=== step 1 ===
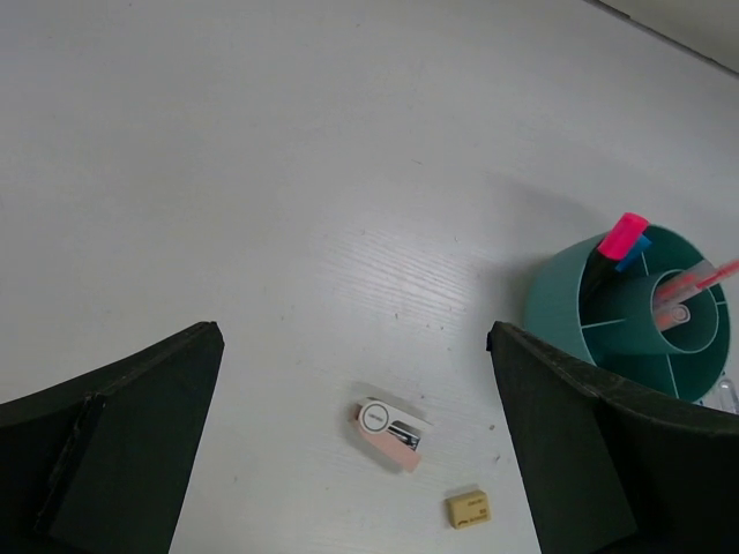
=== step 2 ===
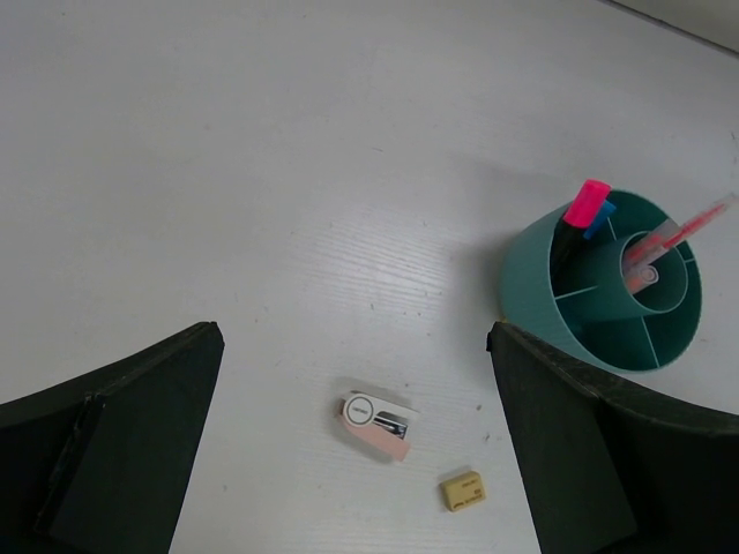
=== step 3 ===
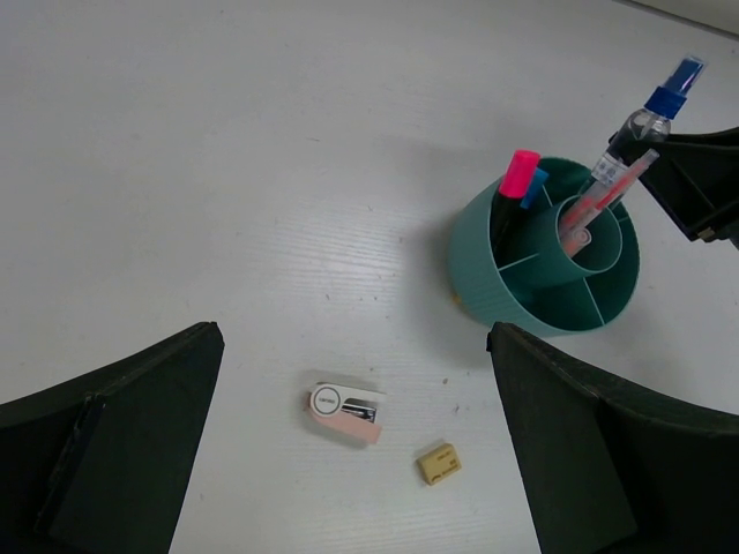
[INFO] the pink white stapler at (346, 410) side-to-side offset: 15mm to the left
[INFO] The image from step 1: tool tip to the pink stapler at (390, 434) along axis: 49mm
